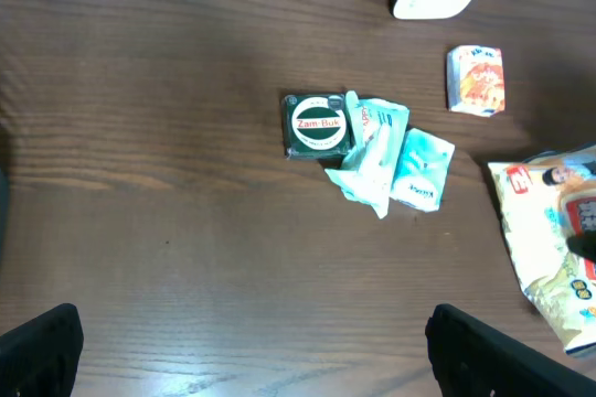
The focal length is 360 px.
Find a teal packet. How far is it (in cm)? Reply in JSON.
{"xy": [428, 150], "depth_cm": 36.5}
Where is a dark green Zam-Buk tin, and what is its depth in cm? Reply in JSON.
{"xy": [318, 133], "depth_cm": 36.1}
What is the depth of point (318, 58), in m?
0.402
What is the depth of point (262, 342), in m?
0.348
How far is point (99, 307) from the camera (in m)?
0.338
